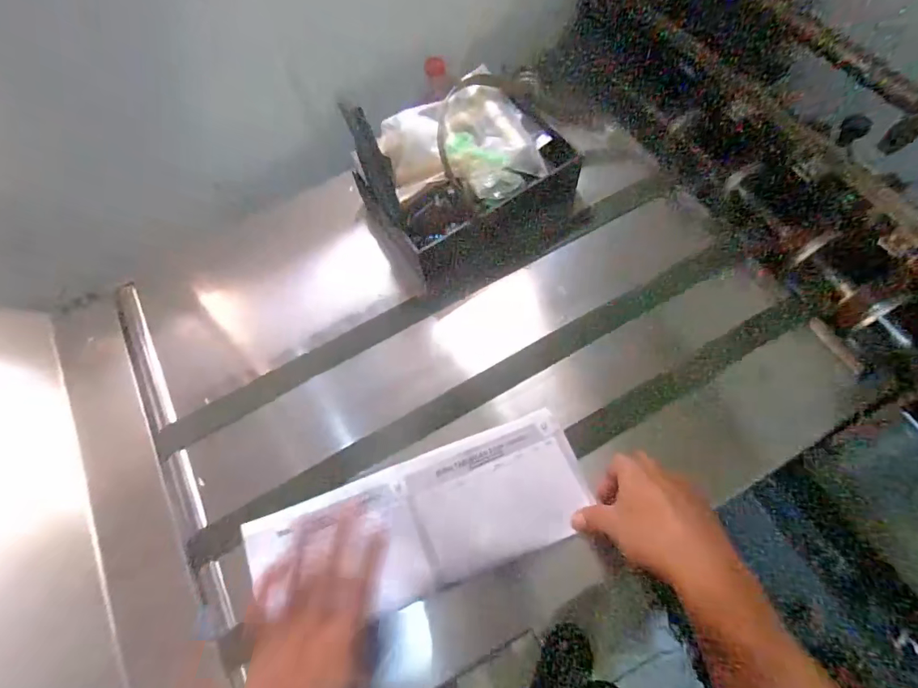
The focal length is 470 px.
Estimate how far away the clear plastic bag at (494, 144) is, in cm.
53.2
